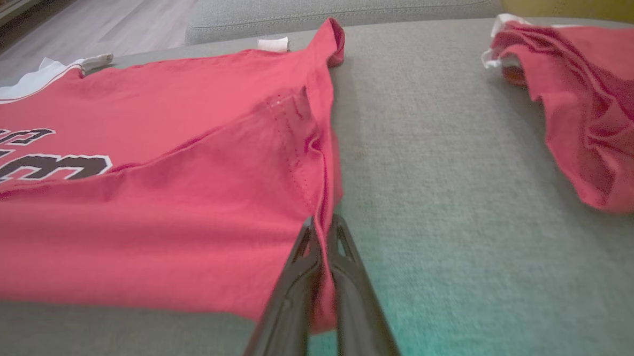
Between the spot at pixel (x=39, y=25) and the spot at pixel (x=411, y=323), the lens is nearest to the spot at pixel (x=411, y=323).
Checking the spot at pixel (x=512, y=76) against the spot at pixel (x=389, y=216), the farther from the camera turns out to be the spot at pixel (x=512, y=76).
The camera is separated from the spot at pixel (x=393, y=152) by 16cm.
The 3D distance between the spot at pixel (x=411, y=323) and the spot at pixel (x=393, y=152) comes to 9cm.
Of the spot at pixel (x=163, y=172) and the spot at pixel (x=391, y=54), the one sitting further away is the spot at pixel (x=391, y=54).
